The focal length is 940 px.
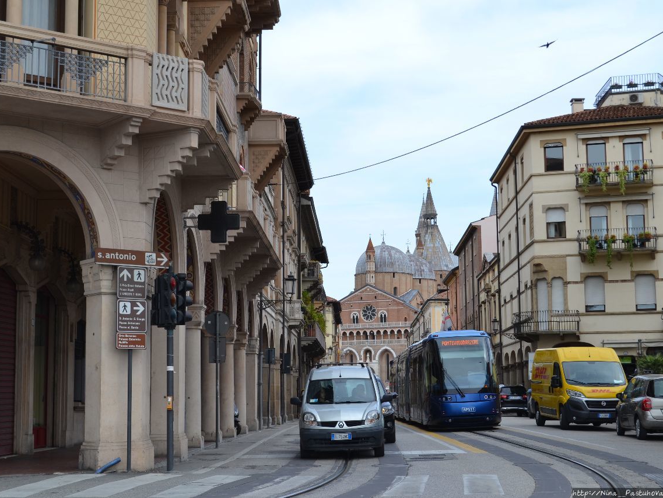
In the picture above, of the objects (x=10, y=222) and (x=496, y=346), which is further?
(x=496, y=346)

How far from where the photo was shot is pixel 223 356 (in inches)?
847

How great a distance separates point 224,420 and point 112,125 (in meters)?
14.3

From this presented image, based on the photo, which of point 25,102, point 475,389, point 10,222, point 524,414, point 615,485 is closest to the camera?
point 615,485

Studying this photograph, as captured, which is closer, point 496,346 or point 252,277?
point 252,277

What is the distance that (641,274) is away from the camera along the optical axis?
51735 millimetres

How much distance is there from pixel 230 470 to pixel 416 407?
18646 mm

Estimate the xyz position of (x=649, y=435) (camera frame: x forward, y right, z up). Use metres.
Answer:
(25.13, 8.49, -4.98)

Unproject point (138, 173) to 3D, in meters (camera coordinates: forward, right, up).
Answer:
(15.87, -3.24, 1.26)

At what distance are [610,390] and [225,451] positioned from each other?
13328 millimetres

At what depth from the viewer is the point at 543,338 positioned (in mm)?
53143

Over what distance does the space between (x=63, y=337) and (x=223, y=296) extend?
6220 millimetres

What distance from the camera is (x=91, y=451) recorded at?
14.9 meters

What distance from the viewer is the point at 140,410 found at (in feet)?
50.3

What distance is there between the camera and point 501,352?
6667cm

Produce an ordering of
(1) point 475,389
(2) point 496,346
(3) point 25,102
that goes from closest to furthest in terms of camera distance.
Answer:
(3) point 25,102
(1) point 475,389
(2) point 496,346

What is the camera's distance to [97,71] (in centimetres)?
1486

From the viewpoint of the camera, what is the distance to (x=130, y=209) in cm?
1569

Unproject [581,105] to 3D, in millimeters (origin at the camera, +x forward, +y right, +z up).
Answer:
(60772, 16086, 9246)

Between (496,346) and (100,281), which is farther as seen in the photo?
(496,346)

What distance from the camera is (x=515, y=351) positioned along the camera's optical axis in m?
60.7

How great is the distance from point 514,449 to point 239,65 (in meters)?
16.5

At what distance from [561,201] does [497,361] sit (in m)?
19.3
